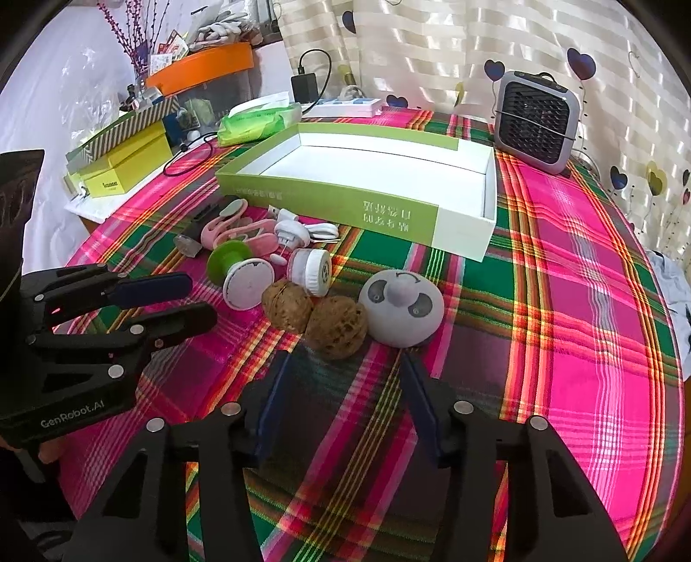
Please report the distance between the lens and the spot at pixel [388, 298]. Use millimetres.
Close to 130 millimeters.
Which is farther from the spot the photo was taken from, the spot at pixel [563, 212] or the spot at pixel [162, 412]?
I think the spot at pixel [563, 212].
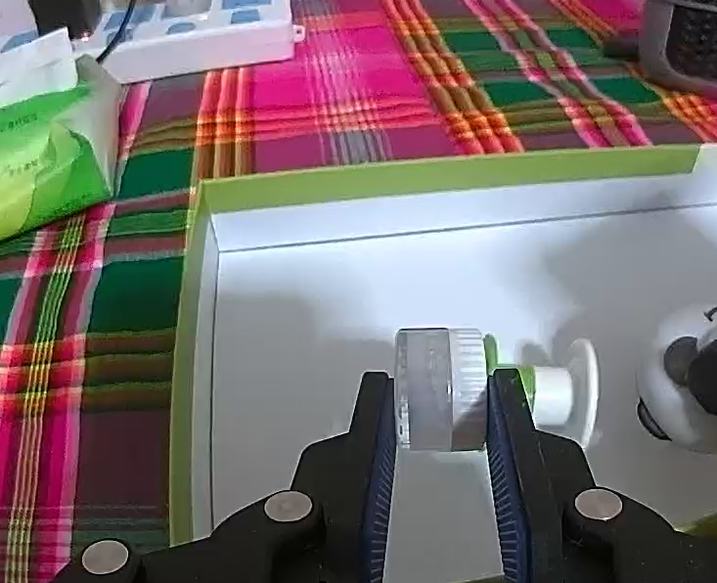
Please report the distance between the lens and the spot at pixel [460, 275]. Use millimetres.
Close to 220 millimeters.
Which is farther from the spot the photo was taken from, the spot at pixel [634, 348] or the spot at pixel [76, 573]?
I think the spot at pixel [634, 348].
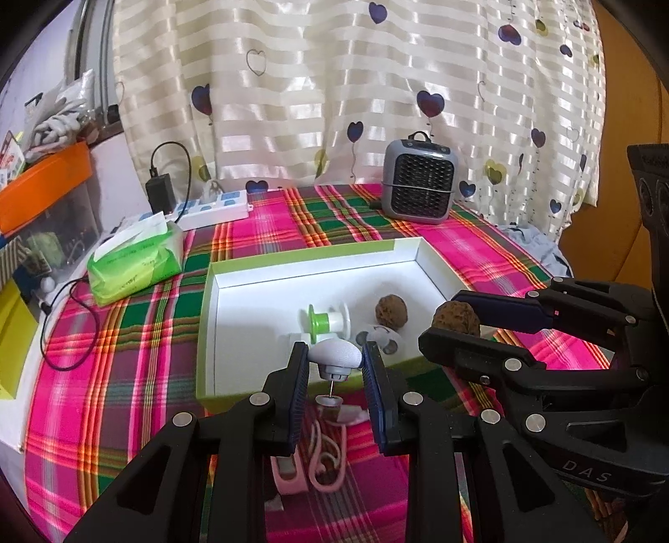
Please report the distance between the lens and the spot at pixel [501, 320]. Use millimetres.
Close to 116 millimeters.
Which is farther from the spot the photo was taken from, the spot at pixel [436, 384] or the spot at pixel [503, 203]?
I think the spot at pixel [503, 203].
